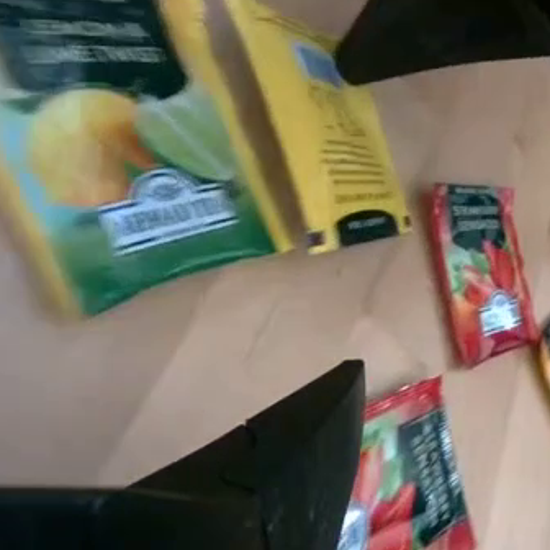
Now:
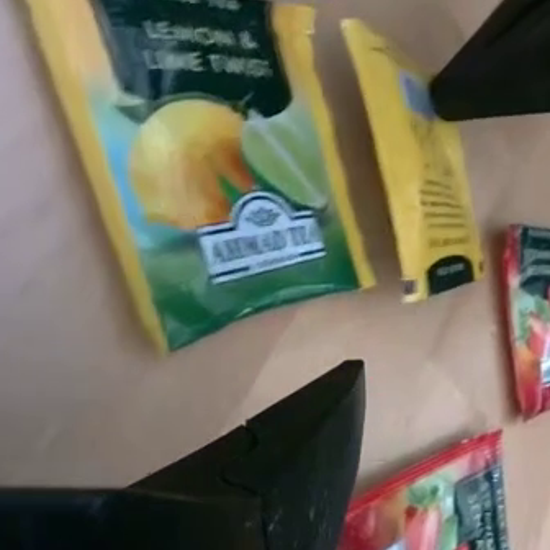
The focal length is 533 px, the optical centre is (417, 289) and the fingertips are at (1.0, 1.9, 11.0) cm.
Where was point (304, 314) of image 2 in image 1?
[223, 279]
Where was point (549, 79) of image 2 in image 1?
[445, 31]
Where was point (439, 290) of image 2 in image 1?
[353, 242]
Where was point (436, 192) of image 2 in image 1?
[342, 151]
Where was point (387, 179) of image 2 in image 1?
[284, 142]
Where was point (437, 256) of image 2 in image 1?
[349, 210]
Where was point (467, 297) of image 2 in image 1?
[395, 254]
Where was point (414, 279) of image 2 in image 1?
[321, 231]
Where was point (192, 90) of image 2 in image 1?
[81, 81]
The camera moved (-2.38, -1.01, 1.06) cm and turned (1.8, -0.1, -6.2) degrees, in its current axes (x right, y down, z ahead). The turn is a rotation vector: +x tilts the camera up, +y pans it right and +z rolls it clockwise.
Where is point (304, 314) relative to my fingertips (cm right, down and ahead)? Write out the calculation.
In image 1: (223, 279)
Lens distortion: small
Corrected for the turn = (223, 279) rotated by (-1.8, 0.1, 6.2) degrees = (225, 275)
Shift in x = 225 - 304 = -79 px
Pixels from centre = 225 - 417 = -192 px
Depth = (focal length * move right - pixels from centre * move ahead) / shift = (533 * (-2.38) - (-192) * 1.06) / (-79) = (-1268.54 - (-203.52)) / (-79) = -1065.02 / (-79) = 13.5 cm
Right of the camera = (x - centre x) * depth / focal length = (304 - 417) * 13.5 / 533 = -2.9 cm
Down from the camera = (y - centre y) * depth / focal length = (314 - 289) * 13.5 / 533 = 0.6 cm
From the fingertips = (right, down, depth) - fingertips = (-2.9, 0.6, 13.5) - (1.0, 1.9, 11.0) = (-3.9, -1.3, 2.5) cm
Between the fingers? no
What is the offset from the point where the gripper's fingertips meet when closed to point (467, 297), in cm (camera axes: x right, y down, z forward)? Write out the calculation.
In image 1: (395, 254)
Lens distortion: small
Corrected for the turn = (395, 254) rotated by (-1.8, 0.1, 6.2) degrees = (399, 269)
Shift in x = 399 - 467 = -68 px
Pixels from centre = 399 - 417 = -18 px
Depth = (focal length * move right - pixels from centre * move ahead) / shift = (533 * (-2.38) - (-18) * 1.06) / (-68) = (-1268.54 - (-19.08)) / (-68) = -1249.46 / (-68) = 18.4 cm
Right of the camera = (x - centre x) * depth / focal length = (467 - 417) * 18.4 / 533 = 1.7 cm
Down from the camera = (y - centre y) * depth / focal length = (297 - 289) * 18.4 / 533 = 0.3 cm
From the fingertips = (right, down, depth) - fingertips = (1.7, 0.3, 18.4) - (1.0, 1.9, 11.0) = (0.7, -1.6, 7.4) cm
Between the fingers? no
